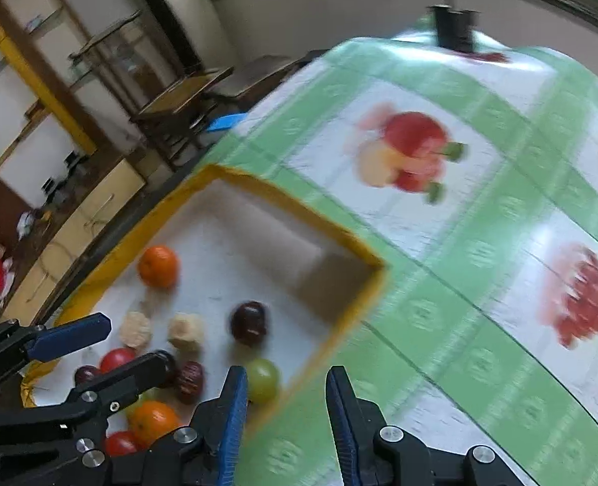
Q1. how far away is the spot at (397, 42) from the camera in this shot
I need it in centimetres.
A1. 29.8 centimetres.

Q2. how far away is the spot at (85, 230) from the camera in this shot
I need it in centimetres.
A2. 141.2 centimetres.

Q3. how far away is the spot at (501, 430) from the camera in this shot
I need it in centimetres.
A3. 13.0 centimetres.

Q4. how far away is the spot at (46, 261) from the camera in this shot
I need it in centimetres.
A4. 127.7 centimetres.

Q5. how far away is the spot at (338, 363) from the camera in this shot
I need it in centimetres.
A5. 18.4 centimetres.

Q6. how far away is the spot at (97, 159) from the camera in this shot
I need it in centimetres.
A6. 154.4 centimetres.

